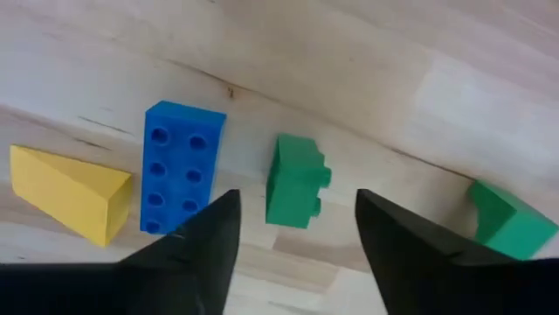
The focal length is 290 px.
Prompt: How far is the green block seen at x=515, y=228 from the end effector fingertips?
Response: 112 millimetres away.

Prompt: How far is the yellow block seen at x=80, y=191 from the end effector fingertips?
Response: 105 millimetres away.

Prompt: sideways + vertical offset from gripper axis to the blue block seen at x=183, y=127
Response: The gripper should go 50 millimetres left and 25 millimetres up.

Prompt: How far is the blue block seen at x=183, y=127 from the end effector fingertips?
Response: 59 millimetres away.

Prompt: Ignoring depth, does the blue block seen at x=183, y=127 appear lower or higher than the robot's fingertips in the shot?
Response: The blue block seen at x=183, y=127 is higher in the shot.

